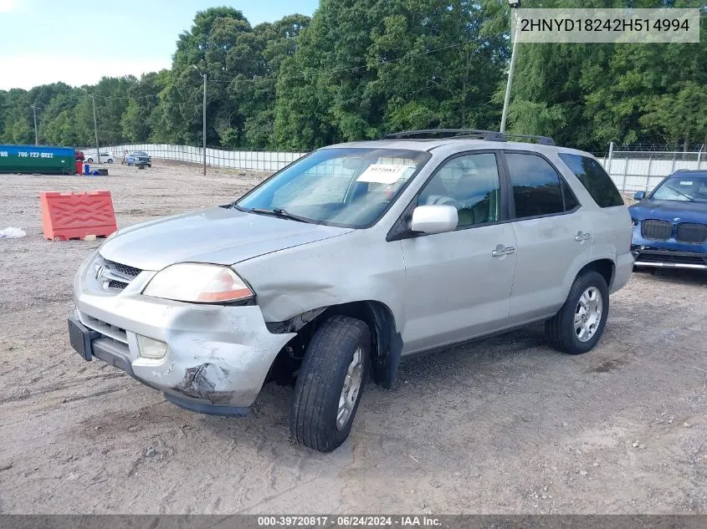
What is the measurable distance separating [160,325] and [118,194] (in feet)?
69.4

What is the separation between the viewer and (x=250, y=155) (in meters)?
62.4

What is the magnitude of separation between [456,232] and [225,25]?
7997cm

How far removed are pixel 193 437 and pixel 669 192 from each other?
30.4 feet

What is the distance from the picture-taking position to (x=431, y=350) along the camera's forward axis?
13.4 ft

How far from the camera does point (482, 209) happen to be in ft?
14.3

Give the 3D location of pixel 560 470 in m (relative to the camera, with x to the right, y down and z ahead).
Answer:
(1.21, 1.20, 3.40)

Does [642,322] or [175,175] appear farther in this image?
[175,175]

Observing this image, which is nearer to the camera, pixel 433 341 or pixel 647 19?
pixel 433 341

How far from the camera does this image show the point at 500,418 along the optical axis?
404 cm

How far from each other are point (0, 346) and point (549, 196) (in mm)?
4838

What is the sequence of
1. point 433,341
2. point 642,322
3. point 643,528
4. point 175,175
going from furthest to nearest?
point 175,175 → point 642,322 → point 433,341 → point 643,528

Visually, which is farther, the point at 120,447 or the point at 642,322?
the point at 642,322

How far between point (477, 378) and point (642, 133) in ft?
131

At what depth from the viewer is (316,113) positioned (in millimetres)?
58938

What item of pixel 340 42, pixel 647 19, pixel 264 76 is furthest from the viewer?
pixel 264 76

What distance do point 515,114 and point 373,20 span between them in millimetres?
19202

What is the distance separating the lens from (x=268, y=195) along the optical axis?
450cm

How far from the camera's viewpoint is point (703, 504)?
3.11 meters

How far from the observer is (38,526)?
2.72 metres

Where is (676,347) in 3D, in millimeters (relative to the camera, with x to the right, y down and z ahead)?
(3195, 820, 5746)

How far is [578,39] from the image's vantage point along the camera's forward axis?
3938cm

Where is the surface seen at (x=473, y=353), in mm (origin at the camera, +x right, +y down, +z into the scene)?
(1098, 814, 5328)
